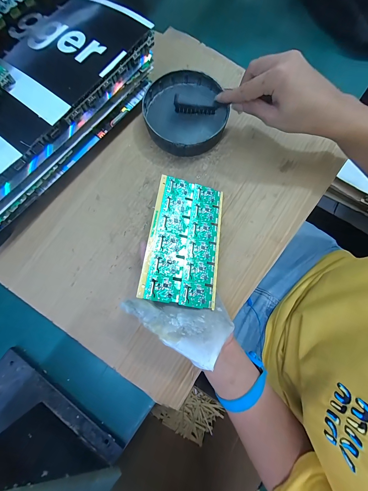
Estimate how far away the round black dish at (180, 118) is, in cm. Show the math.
Edge pixels: (142, 112), (229, 112)
True size: about 14.1 cm
Size in pixels = 229 - 142 = 87 px
Focal length: about 210 px
Distance from the camera = focal length * true size / size in pixels = 210 * 14.1 / 87 = 34.0 cm
